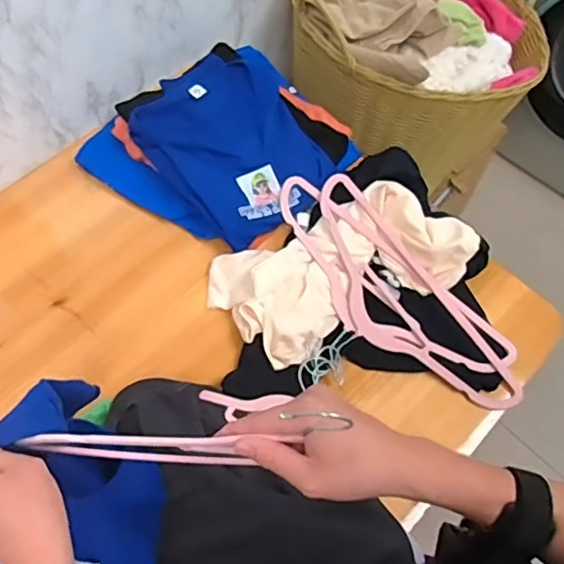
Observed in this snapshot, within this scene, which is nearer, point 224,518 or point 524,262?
point 224,518

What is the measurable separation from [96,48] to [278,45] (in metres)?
0.418

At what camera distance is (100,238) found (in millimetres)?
879

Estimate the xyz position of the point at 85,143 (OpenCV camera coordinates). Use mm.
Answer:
(-309, -218, 929)

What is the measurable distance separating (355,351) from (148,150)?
0.425m

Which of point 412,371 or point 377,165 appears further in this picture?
point 377,165

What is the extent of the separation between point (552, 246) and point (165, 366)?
157.4cm

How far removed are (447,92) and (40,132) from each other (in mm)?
631

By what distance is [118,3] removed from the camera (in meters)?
0.850

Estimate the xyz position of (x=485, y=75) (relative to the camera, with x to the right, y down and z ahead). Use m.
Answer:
(0.342, -0.348, 0.996)

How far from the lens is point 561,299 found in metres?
2.045

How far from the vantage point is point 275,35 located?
45.38 inches

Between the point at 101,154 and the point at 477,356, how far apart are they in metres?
0.638

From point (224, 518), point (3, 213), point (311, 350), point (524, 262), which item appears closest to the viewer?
point (224, 518)

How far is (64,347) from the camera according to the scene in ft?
2.609

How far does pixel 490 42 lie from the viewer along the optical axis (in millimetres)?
1035

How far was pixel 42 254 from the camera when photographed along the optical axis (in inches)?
34.09

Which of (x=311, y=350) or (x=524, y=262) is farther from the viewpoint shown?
(x=524, y=262)

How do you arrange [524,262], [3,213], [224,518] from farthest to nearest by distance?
[524,262], [3,213], [224,518]

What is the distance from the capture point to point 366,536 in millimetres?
680

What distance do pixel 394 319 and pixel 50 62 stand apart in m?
0.598

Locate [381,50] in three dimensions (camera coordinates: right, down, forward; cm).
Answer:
(15.8, -37.0, 94.3)

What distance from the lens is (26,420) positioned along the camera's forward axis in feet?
1.484
